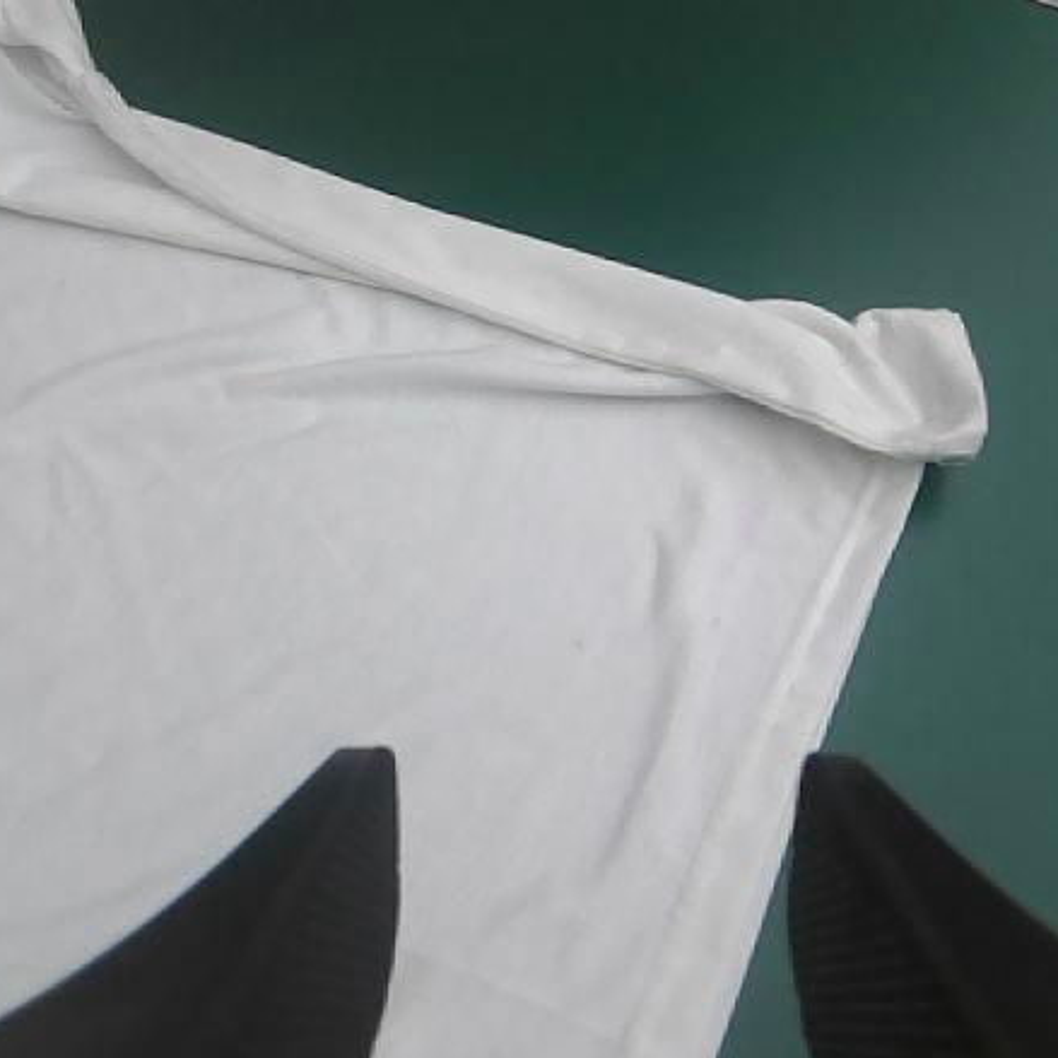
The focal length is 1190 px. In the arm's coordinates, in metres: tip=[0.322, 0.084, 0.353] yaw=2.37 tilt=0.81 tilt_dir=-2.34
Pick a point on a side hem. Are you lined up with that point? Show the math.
Side hem: at (827, 627)
Spot straight below the gripper: (580, 1009)
Offset right in the image ≈ 0.085 m
Offset up in the image ≈ 0.126 m
Image right, in the arm's axes = (cos(yaw), sin(yaw)) = (cos(2.37), sin(2.37)) = (-0.717, 0.697)
Image up, in the arm's axes = (-sin(yaw), cos(yaw)) = (-0.697, -0.717)
Move = offset right * image right + offset up * image up = 0.085 * (-0.717, 0.697) + 0.126 * (-0.697, -0.717) = (-0.149, -0.031) m
Target = tip + move = (0.322, 0.084) + (-0.149, -0.031) = (0.173, 0.053) m
Distance to move = sqrt((-0.149)^2 + (-0.031)^2) = 0.152 m
Lined up (within 0.02 m)? 0.152 >= 0.02, so no
